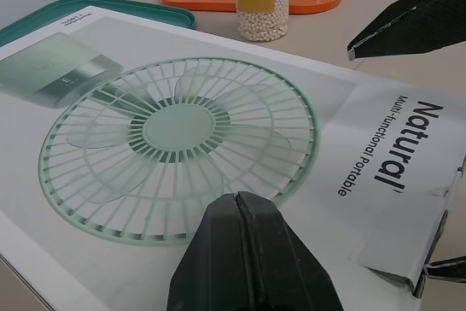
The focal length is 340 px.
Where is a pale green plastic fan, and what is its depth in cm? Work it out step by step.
Pixel: (175, 134)
Edge pixels: (50, 202), (301, 95)
Apparent size = sqrt((301 - 50)^2 + (202 - 95)^2) = 273 px
Real size: about 10.8 cm
Depth = focal length * real size / apparent size = 340 * 10.8 / 273 = 13.5 cm
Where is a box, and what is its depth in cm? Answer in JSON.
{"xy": [97, 132], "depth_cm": 14.0}
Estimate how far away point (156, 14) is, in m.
0.398
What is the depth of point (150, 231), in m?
0.106
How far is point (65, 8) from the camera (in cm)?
45.0
